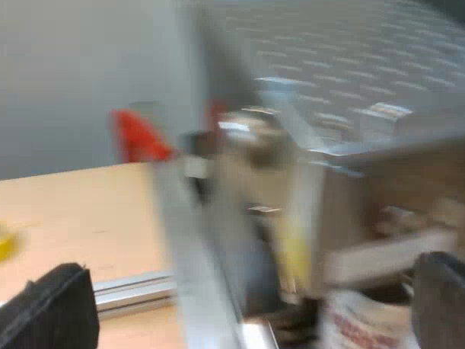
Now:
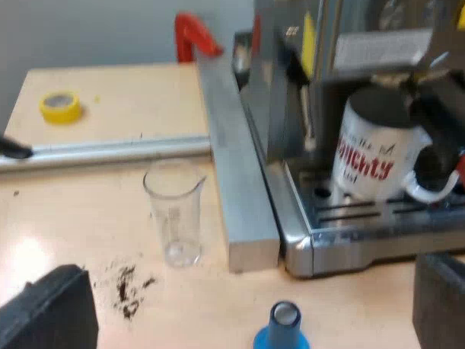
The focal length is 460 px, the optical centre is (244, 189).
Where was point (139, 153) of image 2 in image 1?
hidden
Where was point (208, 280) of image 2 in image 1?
out of view
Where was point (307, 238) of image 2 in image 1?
out of view
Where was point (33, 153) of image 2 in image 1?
out of view
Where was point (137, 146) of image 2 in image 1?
hidden
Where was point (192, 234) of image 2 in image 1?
out of view
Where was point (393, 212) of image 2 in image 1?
out of view
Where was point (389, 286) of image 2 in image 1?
out of view
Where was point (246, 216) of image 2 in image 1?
out of view
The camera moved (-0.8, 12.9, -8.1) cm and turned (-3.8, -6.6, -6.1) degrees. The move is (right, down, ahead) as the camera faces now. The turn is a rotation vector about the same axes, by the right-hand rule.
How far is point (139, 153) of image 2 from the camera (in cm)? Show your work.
Match in image 1: hidden, so can't triangulate
Depth ≈ 60.2 cm
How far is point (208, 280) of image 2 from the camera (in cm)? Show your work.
Match in image 1: out of view, so can't triangulate
Depth ≈ 47.4 cm
